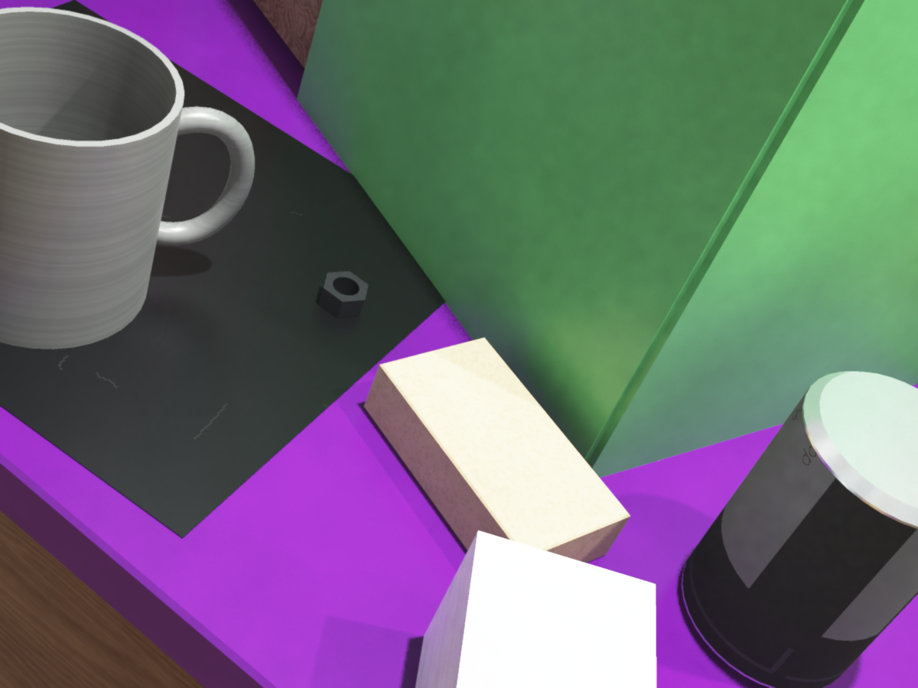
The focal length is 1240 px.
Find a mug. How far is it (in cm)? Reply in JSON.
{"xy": [91, 190], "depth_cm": 44.0}
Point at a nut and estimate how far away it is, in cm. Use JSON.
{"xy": [343, 294], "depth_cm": 55.0}
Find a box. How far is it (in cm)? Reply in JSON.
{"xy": [492, 453], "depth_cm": 48.5}
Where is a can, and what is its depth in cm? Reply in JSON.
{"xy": [815, 537], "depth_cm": 42.7}
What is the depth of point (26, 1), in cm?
65.9
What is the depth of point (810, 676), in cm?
46.7
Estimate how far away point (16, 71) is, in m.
0.489
